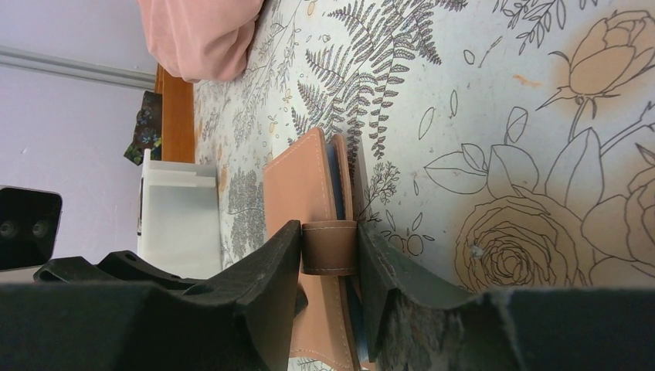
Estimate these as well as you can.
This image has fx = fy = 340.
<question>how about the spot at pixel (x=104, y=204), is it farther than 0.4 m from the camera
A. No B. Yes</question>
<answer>B</answer>
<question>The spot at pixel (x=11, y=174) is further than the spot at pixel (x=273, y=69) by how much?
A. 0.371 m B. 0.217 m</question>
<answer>A</answer>
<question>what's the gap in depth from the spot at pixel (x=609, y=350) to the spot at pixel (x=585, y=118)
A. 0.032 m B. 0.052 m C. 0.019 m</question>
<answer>B</answer>
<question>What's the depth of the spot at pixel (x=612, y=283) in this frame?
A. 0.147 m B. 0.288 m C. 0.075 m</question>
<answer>C</answer>
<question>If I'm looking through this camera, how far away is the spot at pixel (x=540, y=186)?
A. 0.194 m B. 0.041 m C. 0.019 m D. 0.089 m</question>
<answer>D</answer>
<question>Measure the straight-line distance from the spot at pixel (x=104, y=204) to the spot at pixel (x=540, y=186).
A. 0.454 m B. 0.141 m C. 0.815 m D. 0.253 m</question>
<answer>C</answer>
